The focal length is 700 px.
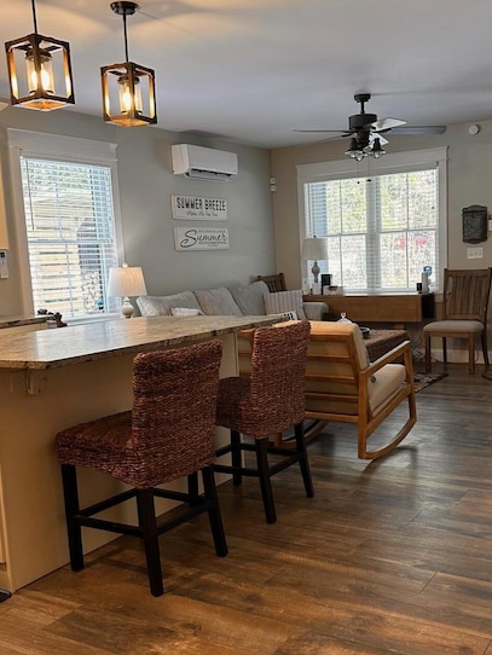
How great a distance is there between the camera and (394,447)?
4304 millimetres

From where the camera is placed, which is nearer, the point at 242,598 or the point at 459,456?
the point at 242,598

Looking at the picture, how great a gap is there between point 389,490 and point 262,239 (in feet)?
16.9

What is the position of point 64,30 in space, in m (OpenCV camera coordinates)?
(-1.02, -1.67, 4.04)

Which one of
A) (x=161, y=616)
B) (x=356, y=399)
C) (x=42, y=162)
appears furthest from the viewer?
(x=42, y=162)

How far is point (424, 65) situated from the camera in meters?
4.93

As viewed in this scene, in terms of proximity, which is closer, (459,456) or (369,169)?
(459,456)

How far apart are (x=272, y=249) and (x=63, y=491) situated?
5.93 m

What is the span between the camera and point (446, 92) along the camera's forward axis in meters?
5.76

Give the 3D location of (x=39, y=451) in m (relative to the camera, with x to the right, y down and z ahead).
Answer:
(-0.82, 0.50, 2.82)

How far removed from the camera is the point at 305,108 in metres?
6.20

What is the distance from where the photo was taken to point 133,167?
6512 millimetres

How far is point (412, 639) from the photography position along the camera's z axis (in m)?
2.17

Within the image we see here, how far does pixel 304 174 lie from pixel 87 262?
3160 millimetres

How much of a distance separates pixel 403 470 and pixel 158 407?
73.2 inches

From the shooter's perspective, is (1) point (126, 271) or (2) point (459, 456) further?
(1) point (126, 271)

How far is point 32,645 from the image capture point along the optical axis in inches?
90.9

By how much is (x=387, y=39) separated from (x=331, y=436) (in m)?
2.59

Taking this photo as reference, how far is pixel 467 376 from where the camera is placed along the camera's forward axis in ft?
21.6

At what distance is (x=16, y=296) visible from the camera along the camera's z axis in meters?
5.51

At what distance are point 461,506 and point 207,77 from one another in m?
3.45

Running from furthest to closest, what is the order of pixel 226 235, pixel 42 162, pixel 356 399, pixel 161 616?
pixel 226 235 → pixel 42 162 → pixel 356 399 → pixel 161 616

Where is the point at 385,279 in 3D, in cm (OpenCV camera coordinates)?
(158, -54, 781)
